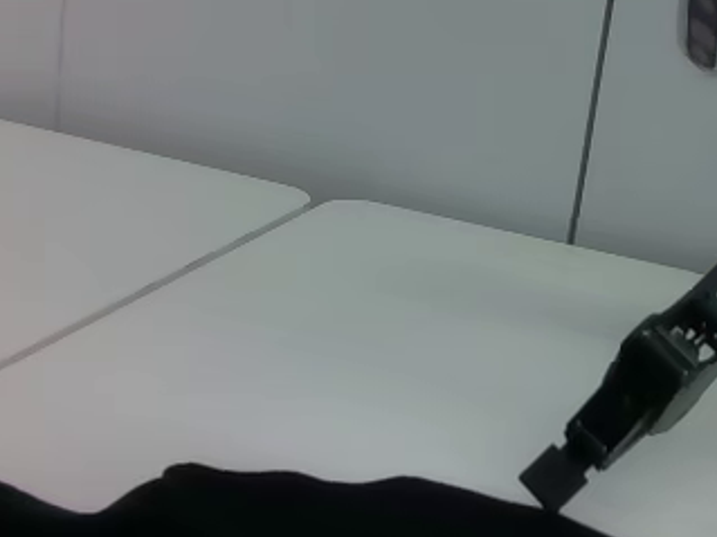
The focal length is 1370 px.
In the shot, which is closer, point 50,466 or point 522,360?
point 50,466

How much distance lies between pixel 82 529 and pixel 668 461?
0.815 feet

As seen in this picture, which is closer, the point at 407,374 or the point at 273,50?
the point at 407,374

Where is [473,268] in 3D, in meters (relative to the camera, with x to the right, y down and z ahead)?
(0.066, 0.000, 0.791)

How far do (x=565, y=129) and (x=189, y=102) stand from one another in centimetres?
26.4

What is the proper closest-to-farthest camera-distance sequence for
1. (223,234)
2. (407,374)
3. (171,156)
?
(407,374), (223,234), (171,156)

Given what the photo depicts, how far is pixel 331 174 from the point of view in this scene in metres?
0.93

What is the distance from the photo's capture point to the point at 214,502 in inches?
18.96

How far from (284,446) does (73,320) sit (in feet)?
0.49

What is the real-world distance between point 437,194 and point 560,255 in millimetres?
112

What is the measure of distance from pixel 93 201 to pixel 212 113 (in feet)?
0.48

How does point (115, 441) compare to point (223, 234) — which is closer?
point (115, 441)

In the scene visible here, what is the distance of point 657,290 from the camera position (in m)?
0.79

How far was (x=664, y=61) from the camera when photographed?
83.6cm

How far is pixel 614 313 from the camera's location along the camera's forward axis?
2.445ft

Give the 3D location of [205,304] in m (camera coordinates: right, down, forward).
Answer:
(-0.076, 0.018, 0.692)

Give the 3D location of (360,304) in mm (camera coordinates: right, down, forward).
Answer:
(1, 19, 715)

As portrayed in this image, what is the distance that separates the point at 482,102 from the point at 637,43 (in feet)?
0.35

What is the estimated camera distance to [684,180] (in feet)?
2.80

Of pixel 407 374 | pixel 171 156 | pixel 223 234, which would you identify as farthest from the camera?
pixel 171 156

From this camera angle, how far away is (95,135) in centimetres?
98.7

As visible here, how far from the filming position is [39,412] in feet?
1.84

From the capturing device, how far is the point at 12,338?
2.069 ft
